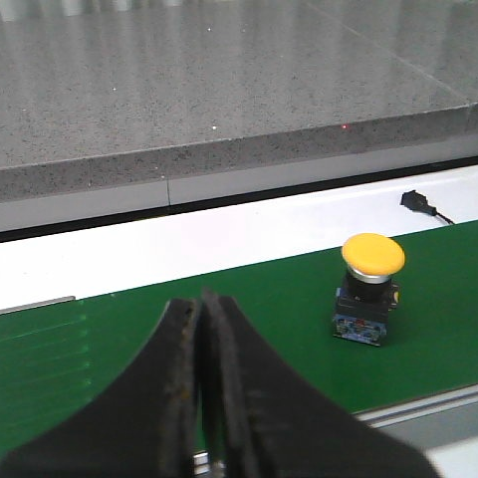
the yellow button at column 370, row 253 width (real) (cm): 3.7
